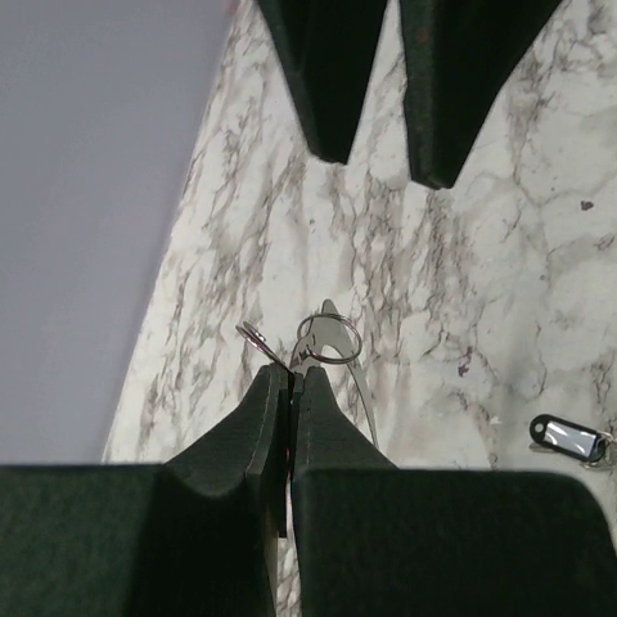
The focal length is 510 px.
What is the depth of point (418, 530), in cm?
3.1
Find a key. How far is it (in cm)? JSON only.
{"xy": [568, 437], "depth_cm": 33.4}
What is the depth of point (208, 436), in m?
0.091
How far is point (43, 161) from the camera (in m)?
0.623
